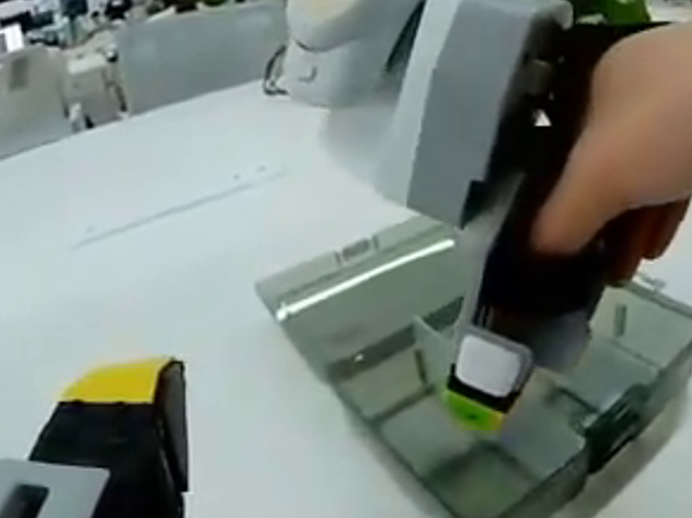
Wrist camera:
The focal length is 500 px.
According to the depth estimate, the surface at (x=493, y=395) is 17 centimetres from the camera.
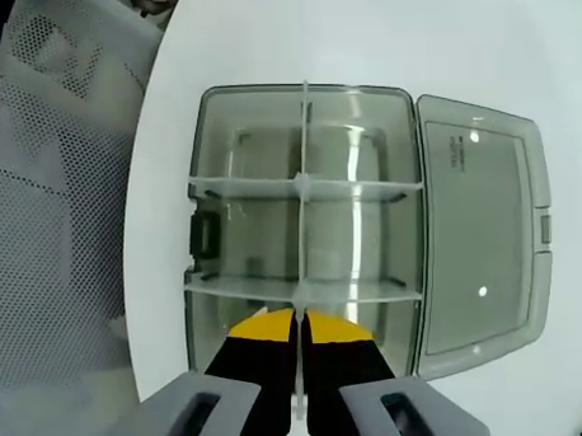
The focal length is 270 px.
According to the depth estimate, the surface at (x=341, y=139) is 17 centimetres from the camera.
